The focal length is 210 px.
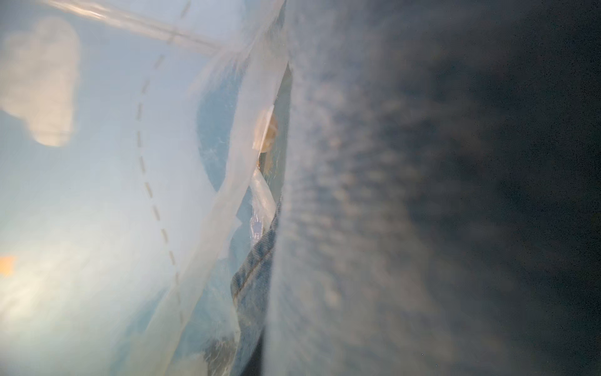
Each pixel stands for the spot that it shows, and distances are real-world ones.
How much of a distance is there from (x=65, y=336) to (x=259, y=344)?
89.0 centimetres

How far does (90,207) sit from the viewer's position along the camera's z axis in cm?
59.0

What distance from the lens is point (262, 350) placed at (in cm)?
7.9

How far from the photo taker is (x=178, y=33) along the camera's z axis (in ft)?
1.99

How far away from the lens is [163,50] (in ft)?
2.02

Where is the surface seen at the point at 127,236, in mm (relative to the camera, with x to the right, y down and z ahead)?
(-518, 155, 630)

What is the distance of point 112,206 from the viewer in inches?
24.02

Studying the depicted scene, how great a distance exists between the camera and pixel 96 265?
1.991 ft

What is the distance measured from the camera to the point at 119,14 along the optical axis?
0.53 m

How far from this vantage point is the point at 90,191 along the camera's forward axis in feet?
1.92

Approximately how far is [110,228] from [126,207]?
0.07 metres

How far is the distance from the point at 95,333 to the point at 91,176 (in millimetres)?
435

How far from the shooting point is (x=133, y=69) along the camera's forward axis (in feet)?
1.94

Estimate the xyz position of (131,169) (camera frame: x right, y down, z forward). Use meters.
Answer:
(-0.497, -0.031, 0.621)

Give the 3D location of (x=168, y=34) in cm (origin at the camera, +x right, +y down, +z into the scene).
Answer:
(-37.7, -38.8, 60.1)

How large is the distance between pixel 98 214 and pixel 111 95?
31.5 centimetres

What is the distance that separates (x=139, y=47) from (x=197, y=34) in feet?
0.53
